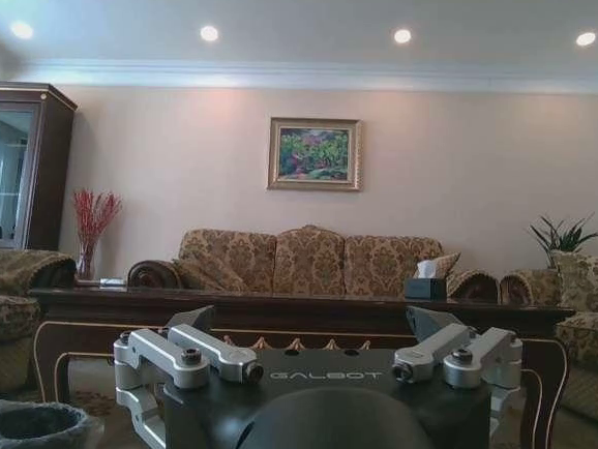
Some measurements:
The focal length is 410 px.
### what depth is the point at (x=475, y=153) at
Estimated at 3.49 m.

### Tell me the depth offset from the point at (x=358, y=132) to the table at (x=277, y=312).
I'd say -2.26 m.

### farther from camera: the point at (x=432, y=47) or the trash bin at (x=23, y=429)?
The point at (x=432, y=47), I'd say.

